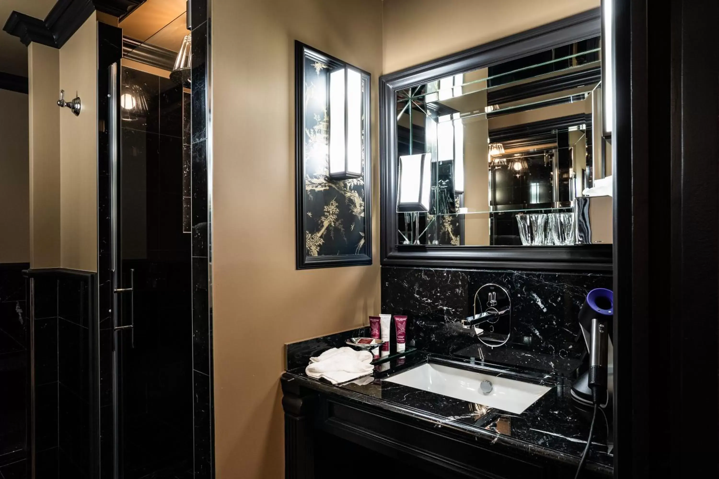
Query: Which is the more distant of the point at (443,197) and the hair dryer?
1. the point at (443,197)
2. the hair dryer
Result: 1
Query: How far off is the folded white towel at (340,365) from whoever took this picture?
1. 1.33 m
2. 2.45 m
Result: 1
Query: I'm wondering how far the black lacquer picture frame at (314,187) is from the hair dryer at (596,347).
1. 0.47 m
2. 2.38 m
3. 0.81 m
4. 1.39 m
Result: 3
